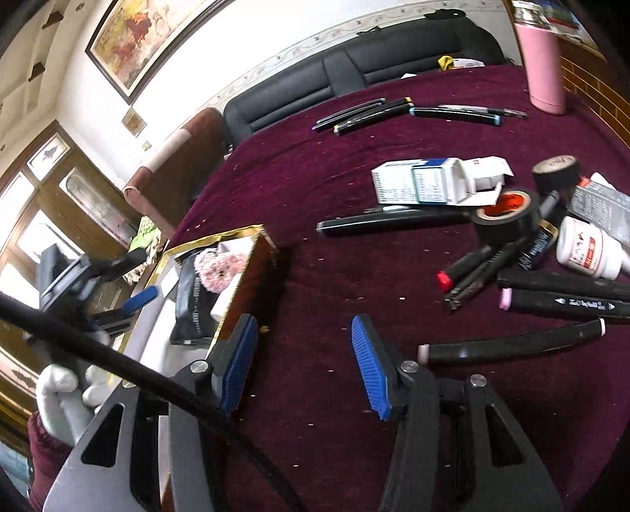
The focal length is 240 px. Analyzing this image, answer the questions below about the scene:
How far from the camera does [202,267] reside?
26.0 cm

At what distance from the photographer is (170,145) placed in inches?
49.62

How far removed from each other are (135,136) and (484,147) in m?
2.855

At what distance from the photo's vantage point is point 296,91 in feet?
3.866

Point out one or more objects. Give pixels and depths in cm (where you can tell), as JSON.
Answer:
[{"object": "white bottle", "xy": [591, 247]}, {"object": "black sofa", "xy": [354, 71], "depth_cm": 100.2}, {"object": "pink flask", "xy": [541, 63]}, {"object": "gold-rimmed box", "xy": [252, 271], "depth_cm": 23.3}, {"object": "framed painting", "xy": [145, 35]}]

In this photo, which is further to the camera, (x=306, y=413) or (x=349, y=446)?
(x=306, y=413)

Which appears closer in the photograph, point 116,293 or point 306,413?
point 306,413

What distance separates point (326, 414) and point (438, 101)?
463 mm

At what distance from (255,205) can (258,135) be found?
0.387m

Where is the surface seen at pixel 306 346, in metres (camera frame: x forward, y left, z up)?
(0.189, -0.003, -0.070)

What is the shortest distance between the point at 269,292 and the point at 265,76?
1719 millimetres

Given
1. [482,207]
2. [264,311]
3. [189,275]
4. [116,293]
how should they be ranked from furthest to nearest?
[116,293] → [189,275] → [264,311] → [482,207]

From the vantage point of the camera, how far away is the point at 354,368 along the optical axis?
158 mm

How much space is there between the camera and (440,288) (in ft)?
0.520

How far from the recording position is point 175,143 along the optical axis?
4.205 ft

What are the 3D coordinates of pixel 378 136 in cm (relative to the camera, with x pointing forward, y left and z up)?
(32.3, -11.5, 18.7)

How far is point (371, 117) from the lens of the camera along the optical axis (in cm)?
34.5

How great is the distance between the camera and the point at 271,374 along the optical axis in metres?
0.187
